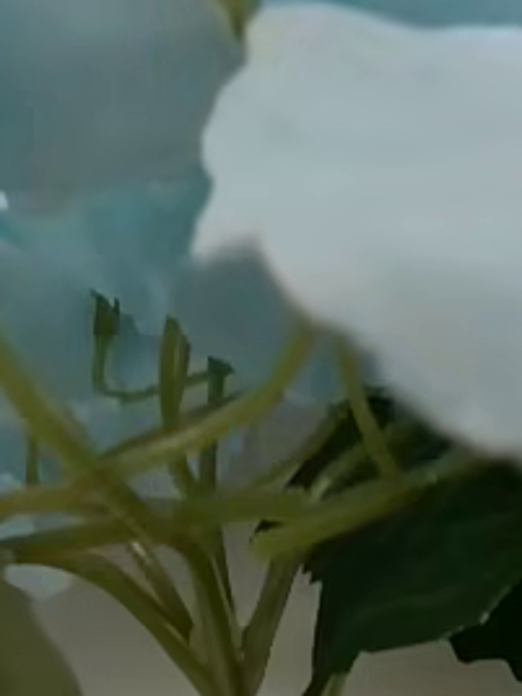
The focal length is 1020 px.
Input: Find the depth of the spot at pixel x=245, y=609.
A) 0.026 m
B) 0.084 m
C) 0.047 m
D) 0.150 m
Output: D
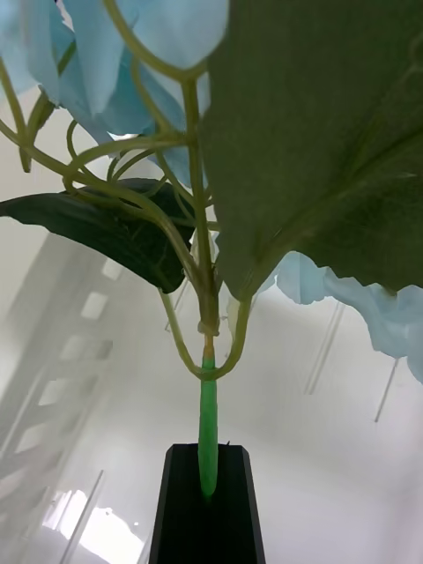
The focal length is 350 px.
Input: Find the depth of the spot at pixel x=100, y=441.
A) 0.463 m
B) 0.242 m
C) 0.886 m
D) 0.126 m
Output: B
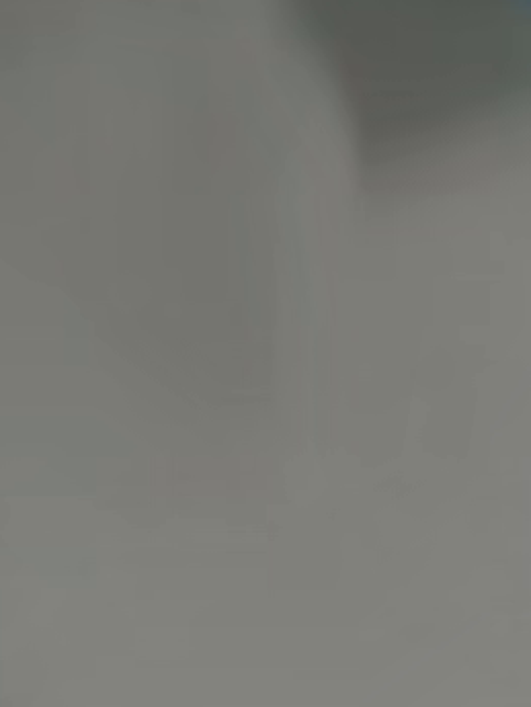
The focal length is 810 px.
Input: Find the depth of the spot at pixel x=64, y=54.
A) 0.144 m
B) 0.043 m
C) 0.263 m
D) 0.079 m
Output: C
